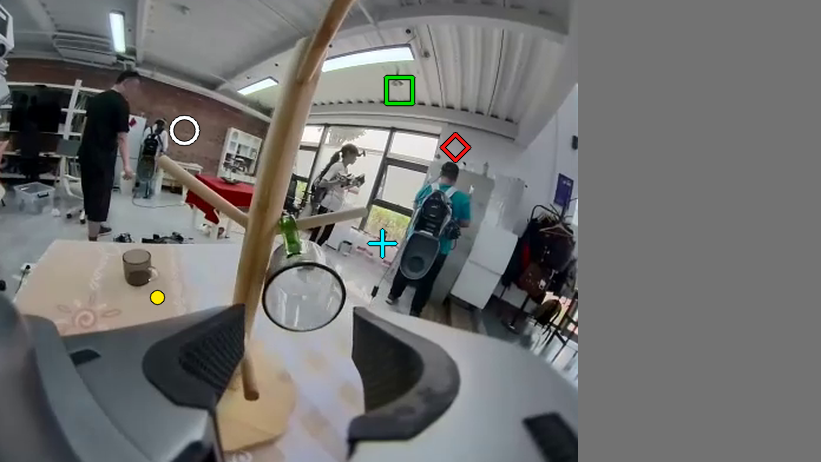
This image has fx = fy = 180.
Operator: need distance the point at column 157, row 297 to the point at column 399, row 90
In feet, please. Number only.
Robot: 11.6
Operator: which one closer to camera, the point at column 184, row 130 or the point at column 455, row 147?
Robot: point at column 455, row 147
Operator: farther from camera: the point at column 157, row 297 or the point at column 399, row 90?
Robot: point at column 399, row 90
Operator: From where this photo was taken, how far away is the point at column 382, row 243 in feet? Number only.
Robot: 9.0
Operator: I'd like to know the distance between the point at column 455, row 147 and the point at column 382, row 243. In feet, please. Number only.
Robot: 6.3
